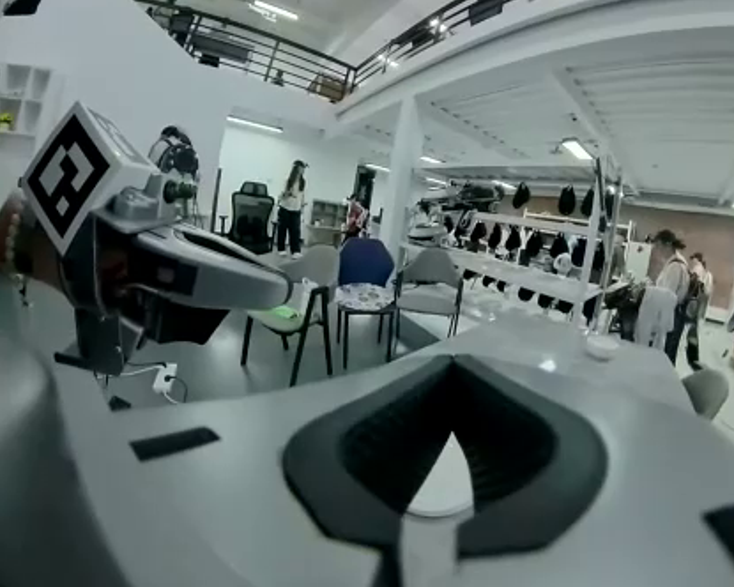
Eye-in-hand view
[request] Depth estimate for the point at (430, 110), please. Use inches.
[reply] About 113.6in.
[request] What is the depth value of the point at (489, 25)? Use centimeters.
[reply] About 122.8cm.
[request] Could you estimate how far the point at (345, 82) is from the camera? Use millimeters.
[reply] About 4196mm.
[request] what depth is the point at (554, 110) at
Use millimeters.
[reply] About 2001mm.
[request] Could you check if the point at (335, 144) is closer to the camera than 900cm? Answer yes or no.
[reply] Yes.
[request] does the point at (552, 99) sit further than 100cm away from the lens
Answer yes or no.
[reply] Yes.
